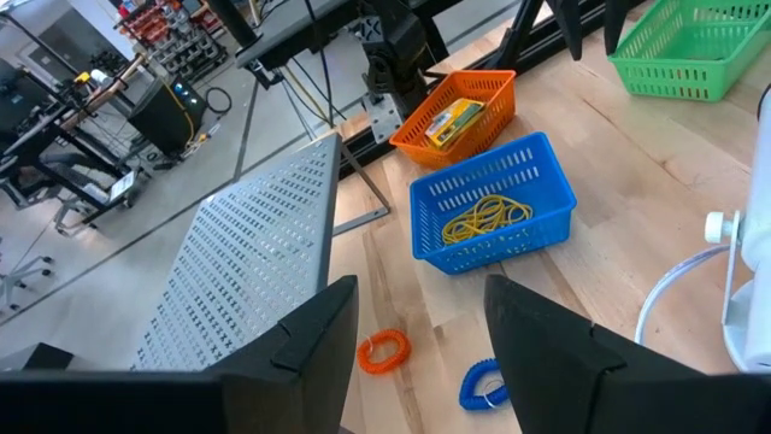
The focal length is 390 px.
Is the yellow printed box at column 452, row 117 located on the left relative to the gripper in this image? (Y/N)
N.
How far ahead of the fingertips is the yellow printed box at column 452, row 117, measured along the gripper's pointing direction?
Approximately 16.8 inches.
